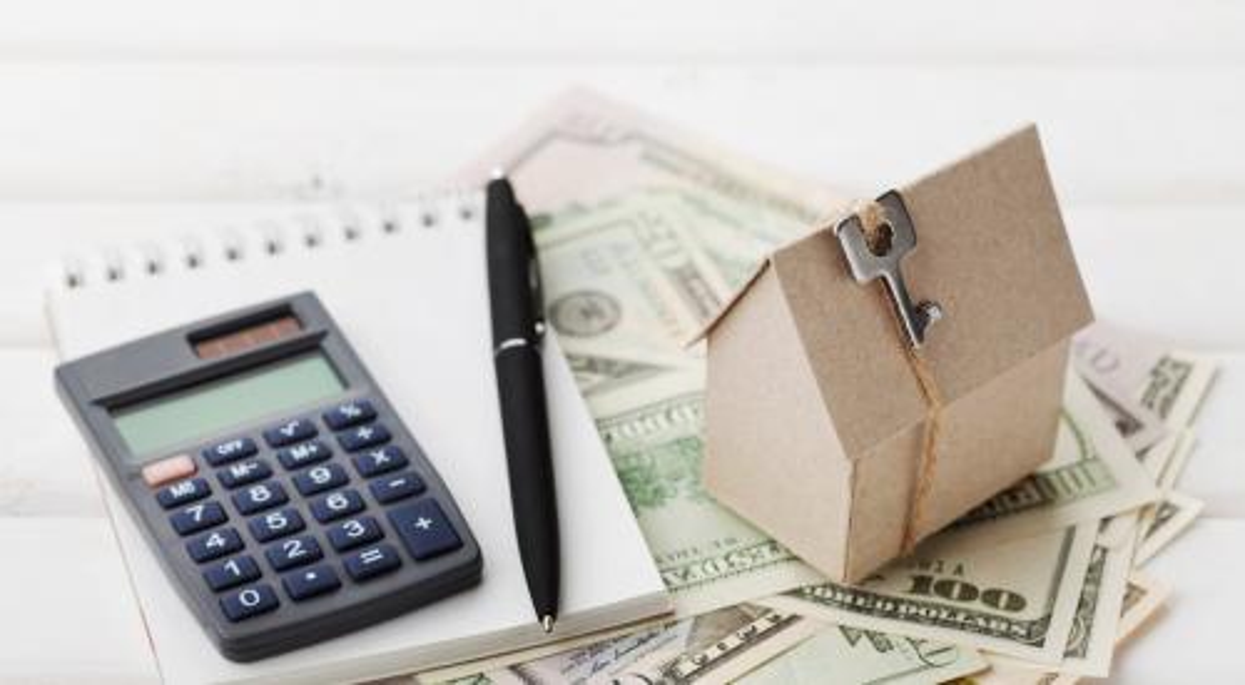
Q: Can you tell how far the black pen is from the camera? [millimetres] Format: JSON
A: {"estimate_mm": 731}
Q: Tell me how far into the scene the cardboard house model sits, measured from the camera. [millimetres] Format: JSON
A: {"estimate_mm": 662}
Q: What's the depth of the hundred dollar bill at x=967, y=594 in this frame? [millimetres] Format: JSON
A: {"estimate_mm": 692}
